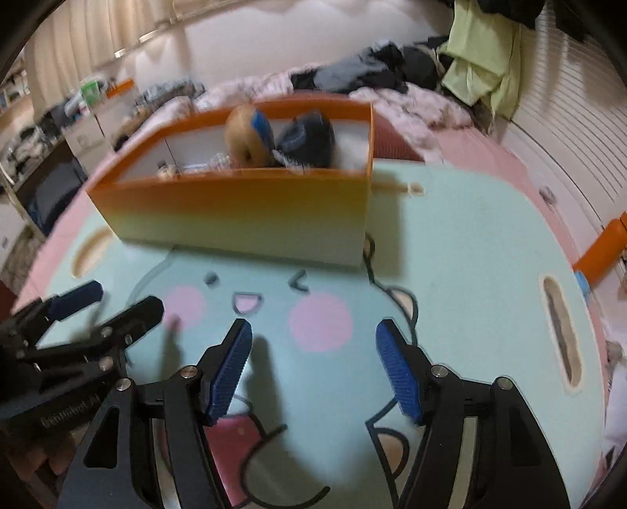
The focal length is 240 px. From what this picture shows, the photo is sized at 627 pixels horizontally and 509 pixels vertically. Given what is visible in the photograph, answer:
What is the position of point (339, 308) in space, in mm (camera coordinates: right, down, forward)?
(15, 25, 131)

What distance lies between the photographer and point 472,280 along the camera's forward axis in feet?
0.435

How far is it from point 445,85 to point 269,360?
1.066 m

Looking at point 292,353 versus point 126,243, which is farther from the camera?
point 126,243

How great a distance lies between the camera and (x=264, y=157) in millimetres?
147

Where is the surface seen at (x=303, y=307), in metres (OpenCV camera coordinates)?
(-0.005, 0.025, 0.132)

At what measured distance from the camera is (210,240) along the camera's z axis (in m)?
0.153

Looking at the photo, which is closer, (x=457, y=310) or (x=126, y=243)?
(x=457, y=310)

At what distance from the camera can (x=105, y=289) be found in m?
0.149

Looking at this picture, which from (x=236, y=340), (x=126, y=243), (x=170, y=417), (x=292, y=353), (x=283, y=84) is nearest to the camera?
(x=170, y=417)

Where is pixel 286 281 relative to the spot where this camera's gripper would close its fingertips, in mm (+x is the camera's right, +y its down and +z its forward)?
(-16, -25, 15)

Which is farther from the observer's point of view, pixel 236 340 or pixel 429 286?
pixel 429 286

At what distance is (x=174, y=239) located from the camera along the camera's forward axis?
0.537 feet

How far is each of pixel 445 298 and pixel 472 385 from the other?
7.0cm

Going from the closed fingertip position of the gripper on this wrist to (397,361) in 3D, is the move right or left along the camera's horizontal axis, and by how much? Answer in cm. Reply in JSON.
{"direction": "right", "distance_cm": 3.2}

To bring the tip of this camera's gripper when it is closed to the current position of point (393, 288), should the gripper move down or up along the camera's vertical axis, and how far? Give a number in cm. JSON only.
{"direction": "up", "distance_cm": 2.1}

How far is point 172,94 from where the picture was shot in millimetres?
881

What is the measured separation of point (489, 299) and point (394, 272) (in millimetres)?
68

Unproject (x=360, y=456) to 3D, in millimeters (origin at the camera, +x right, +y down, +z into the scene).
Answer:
(22, 88, 82)

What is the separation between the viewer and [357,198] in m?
0.102

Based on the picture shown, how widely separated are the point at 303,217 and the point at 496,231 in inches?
6.39

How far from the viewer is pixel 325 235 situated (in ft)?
0.411

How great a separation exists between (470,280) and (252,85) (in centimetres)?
97.2

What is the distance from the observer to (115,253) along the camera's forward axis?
17.5 cm

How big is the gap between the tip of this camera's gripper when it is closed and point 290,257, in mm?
47

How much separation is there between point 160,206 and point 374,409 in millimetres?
171

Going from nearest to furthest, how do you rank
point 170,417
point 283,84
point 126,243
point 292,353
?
point 170,417, point 292,353, point 126,243, point 283,84
